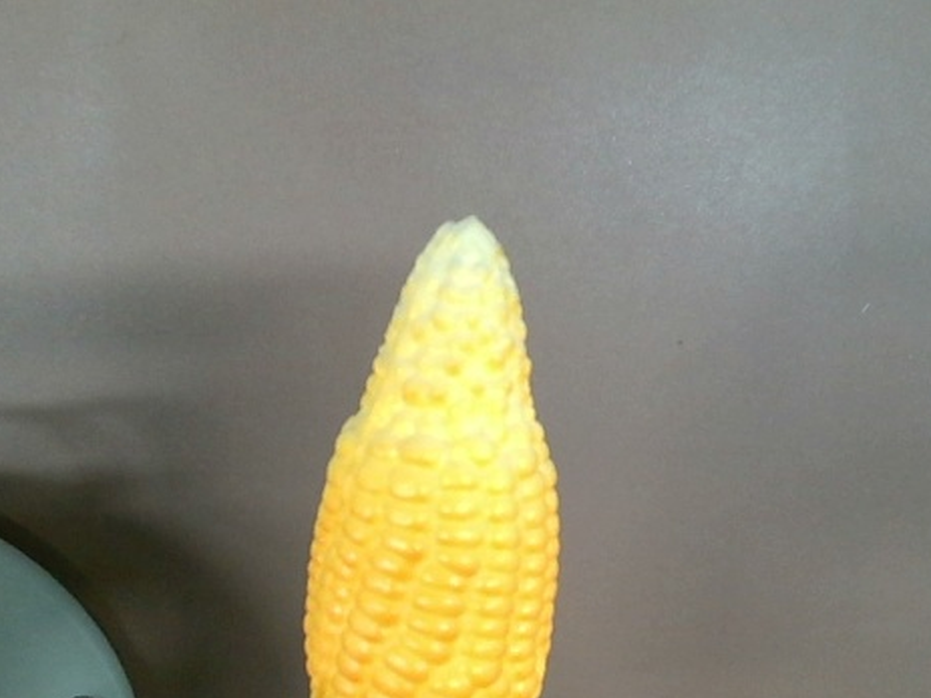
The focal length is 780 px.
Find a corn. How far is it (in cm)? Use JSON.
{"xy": [437, 530], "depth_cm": 11.7}
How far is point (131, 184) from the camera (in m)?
0.303
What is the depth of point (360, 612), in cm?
12.2
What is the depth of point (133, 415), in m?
0.328
